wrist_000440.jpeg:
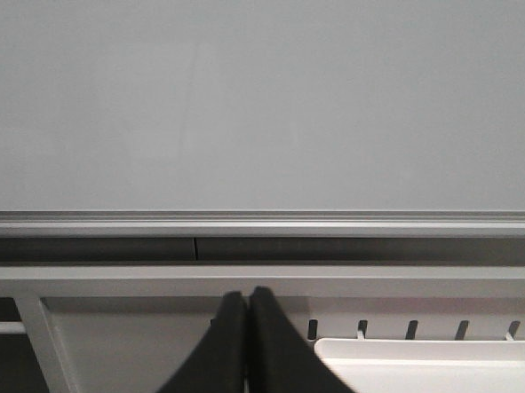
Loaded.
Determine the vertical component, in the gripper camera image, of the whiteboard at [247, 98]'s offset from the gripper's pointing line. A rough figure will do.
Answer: Up by 4 cm
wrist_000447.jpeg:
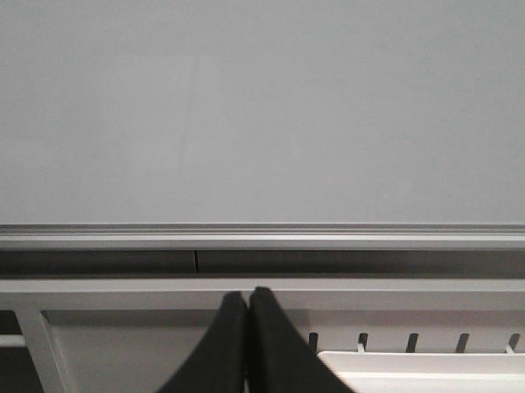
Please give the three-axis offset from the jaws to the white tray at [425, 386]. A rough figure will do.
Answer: Right by 14 cm; down by 19 cm; forward by 18 cm
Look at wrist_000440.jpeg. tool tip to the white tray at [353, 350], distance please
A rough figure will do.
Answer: Approx. 28 cm
